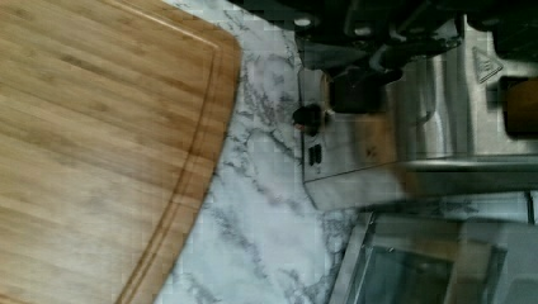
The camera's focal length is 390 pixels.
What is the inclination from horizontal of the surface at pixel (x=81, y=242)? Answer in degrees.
1
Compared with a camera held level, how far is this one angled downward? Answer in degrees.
72
